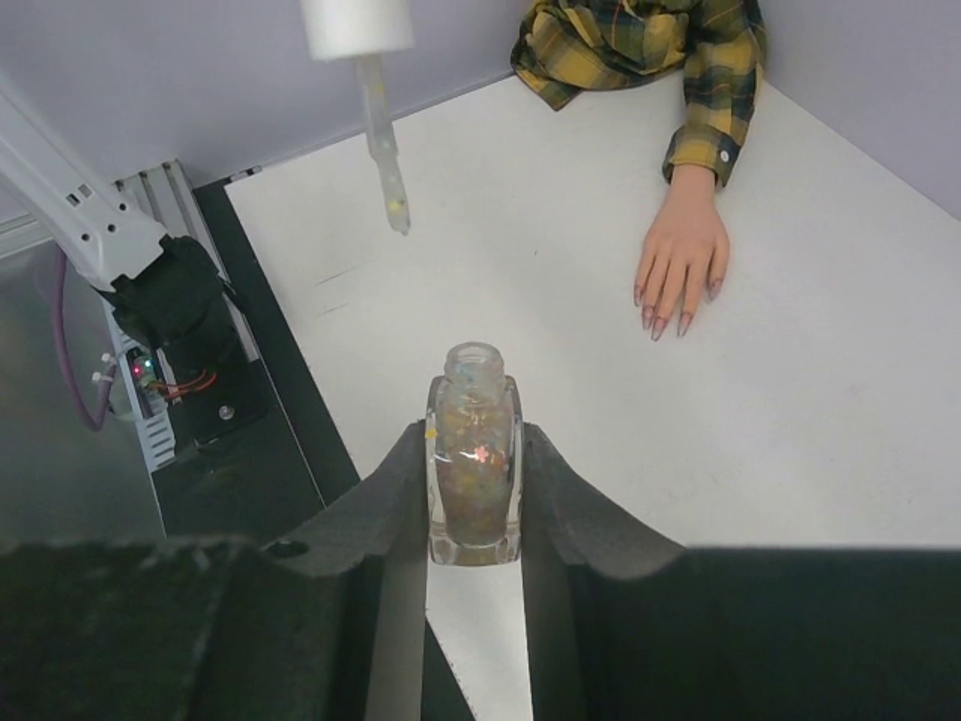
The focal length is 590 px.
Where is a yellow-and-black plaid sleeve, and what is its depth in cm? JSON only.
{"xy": [726, 33], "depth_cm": 73.8}
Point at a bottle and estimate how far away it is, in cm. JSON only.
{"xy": [475, 427], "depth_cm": 11.9}
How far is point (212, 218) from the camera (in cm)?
70.1
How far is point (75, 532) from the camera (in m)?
0.502
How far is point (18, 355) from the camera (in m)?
0.602
